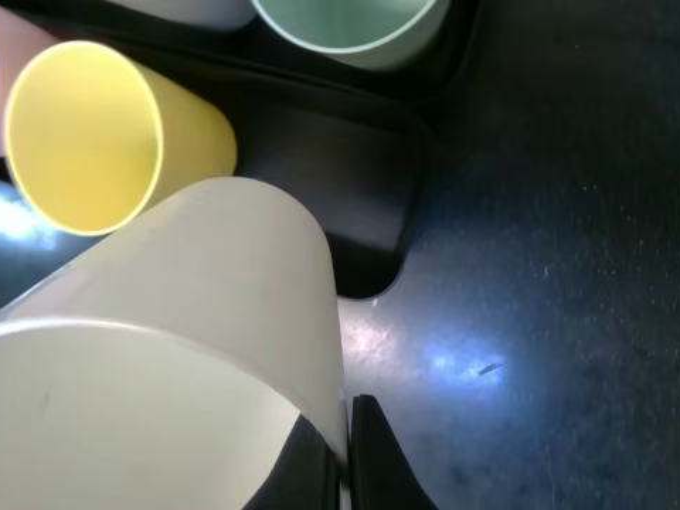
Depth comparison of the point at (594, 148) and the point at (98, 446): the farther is the point at (594, 148).
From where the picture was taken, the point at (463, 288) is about 230 mm away.
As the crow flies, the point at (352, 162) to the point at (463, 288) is 84 mm.
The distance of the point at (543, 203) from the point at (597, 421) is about 111 mm.
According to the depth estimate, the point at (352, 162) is 233 mm from the camera.
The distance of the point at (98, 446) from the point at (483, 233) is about 179 mm.
